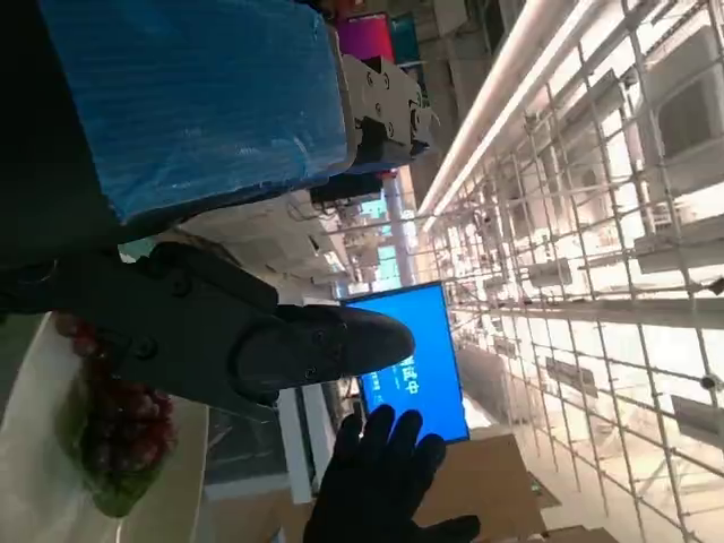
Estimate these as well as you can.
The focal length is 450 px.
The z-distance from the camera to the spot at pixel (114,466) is 31.3 cm.
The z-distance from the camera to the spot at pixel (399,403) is 155.3 cm.
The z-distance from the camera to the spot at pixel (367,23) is 200.9 cm.
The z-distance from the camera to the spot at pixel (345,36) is 200.4 cm.
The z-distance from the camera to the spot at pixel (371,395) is 154.6 cm.
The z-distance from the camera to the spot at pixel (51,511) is 28.3 cm.
